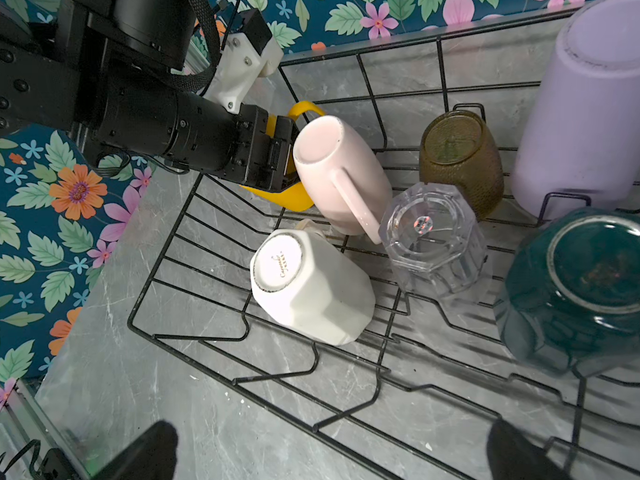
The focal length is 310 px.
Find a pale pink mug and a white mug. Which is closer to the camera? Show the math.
Pale pink mug: pixel (345, 181), depth: about 27.5 cm
White mug: pixel (311, 288), depth: about 23.1 cm
Compare the depths: 23.1 < 27.5
Closer: white mug
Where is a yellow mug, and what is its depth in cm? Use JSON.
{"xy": [298, 204], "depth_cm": 38.6}
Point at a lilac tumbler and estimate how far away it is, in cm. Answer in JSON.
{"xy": [625, 41], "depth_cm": 16.6}
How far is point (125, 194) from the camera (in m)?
0.705
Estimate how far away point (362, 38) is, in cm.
54.2
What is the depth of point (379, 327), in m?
0.331
